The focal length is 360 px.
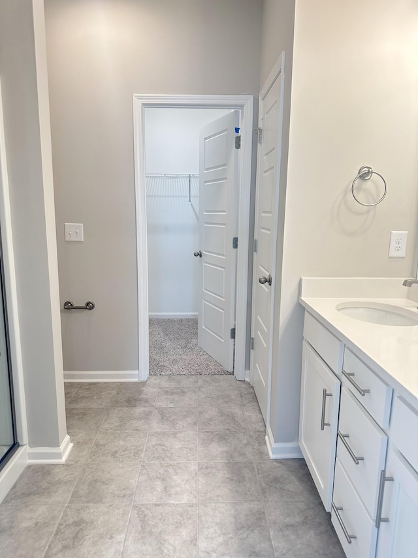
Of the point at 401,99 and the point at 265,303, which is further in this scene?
the point at 265,303

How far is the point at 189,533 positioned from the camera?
142 centimetres

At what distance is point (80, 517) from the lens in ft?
4.89

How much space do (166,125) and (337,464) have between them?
3635mm

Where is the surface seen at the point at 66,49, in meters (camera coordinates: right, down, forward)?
(-0.94, -1.51, 2.35)

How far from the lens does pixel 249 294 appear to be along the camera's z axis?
266cm

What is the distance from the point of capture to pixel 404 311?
1.52 metres

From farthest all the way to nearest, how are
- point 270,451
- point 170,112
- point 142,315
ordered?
point 170,112
point 142,315
point 270,451

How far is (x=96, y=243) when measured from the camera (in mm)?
2574

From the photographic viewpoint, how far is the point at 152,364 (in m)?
3.02

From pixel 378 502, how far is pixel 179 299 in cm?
339

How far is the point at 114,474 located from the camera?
1741mm

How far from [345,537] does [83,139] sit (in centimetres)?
257

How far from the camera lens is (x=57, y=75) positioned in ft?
7.80

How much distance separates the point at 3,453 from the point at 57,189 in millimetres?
1664

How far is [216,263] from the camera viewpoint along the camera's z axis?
292 cm

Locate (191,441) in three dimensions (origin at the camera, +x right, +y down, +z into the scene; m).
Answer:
(-0.10, 0.91, 1.99)

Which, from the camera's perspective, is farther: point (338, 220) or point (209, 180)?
point (209, 180)

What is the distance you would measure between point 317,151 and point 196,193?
2550 mm

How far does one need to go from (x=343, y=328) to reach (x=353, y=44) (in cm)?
124

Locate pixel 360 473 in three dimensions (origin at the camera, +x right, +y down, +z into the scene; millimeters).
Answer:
(465, 598, 1098)

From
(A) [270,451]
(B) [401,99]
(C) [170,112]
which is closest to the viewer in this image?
(B) [401,99]

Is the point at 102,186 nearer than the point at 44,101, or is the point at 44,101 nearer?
the point at 44,101
